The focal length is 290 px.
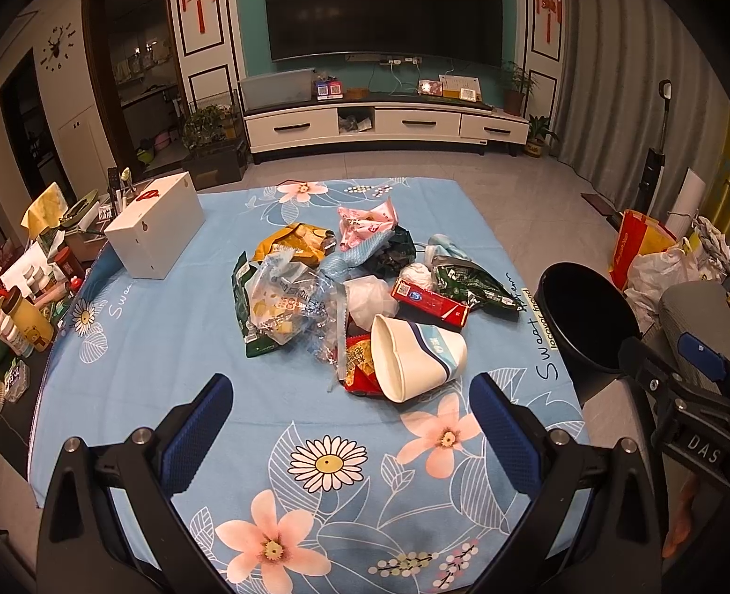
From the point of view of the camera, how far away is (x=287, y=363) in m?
0.318

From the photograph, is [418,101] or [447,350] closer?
[447,350]

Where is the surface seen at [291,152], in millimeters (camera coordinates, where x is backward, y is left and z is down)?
(-1762, 493, -995)

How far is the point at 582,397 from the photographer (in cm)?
34.0

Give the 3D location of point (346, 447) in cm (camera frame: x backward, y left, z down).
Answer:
(-25.5, 1.6, 14.8)

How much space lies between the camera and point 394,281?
1.312ft

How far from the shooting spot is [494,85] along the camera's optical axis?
5.445ft

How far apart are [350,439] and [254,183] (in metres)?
1.692

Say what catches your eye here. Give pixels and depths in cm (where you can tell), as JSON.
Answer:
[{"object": "yellow bag", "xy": [291, 243]}, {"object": "blue floral cloth", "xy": [174, 369], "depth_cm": 30.4}, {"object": "pink wrapper", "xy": [366, 219], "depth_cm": 39.4}, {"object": "red carton", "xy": [429, 301], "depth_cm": 31.3}, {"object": "bin", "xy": [584, 317], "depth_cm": 45.9}, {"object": "green bag", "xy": [474, 282], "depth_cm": 35.2}]

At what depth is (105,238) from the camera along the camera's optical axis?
0.380 m

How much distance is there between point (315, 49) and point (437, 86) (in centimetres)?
92.2

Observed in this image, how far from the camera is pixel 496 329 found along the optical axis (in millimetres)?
346

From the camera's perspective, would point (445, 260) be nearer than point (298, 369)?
No

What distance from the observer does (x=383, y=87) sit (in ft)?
5.533

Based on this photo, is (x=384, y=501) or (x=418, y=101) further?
(x=418, y=101)

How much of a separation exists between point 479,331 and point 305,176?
1.548 meters

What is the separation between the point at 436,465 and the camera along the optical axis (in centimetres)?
24.1

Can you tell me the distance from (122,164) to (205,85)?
3.964 feet
